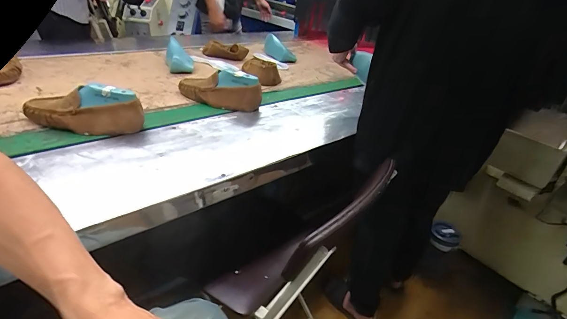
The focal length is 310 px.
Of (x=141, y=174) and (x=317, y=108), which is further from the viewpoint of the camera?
(x=317, y=108)

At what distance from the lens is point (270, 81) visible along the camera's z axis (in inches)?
45.73

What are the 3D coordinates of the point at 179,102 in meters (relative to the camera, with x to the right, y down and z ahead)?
(-0.326, -0.178, 0.982)

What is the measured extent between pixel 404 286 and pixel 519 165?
0.665 meters

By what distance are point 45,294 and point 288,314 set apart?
3.219 ft

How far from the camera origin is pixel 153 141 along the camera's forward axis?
2.520ft

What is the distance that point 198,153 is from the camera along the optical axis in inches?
29.60

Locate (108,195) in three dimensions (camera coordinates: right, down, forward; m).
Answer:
(-0.348, 0.071, 0.624)

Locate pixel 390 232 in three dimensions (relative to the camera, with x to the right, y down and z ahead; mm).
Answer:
(385, 264, 1130)

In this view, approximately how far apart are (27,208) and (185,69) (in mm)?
980

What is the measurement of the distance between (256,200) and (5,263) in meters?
0.887

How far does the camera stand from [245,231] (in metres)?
1.270

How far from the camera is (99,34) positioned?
1.927 metres

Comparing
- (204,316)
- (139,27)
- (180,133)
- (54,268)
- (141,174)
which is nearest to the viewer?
(54,268)

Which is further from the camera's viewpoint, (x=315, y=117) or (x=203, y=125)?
(x=315, y=117)

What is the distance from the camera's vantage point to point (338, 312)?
48.34 inches

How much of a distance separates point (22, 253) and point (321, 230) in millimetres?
382

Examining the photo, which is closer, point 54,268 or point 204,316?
point 54,268

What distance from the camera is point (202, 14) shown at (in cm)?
218.6

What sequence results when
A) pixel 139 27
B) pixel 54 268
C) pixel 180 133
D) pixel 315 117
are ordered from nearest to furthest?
pixel 54 268 → pixel 180 133 → pixel 315 117 → pixel 139 27

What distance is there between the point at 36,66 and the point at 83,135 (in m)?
0.634

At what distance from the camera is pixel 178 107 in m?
0.953

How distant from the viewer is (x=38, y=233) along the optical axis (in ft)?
1.130
